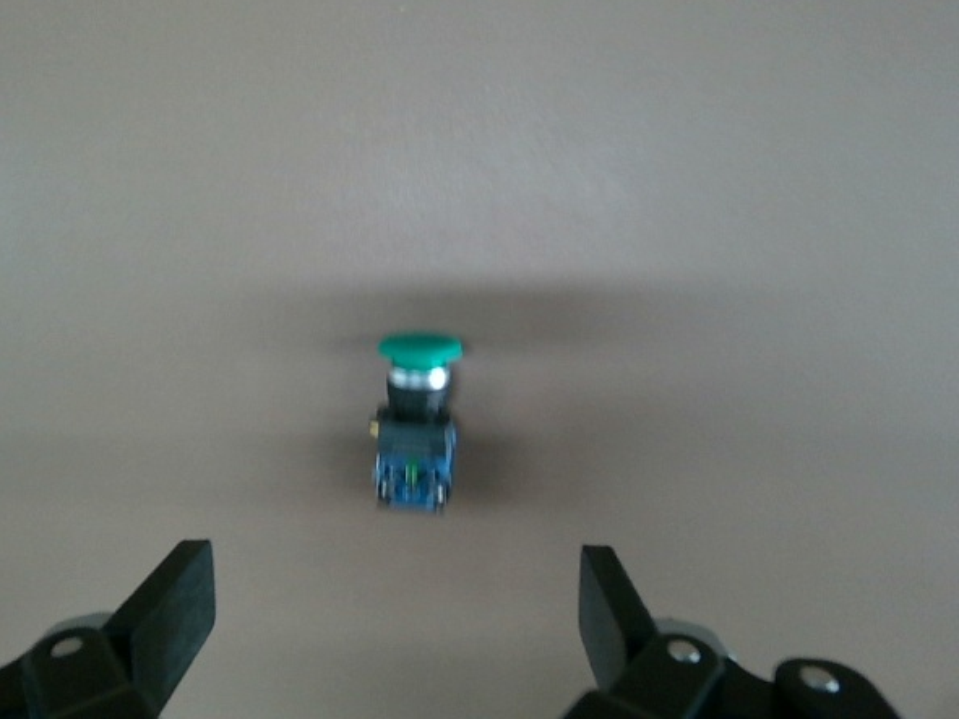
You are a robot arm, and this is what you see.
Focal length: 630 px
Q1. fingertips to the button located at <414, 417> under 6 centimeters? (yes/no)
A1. no

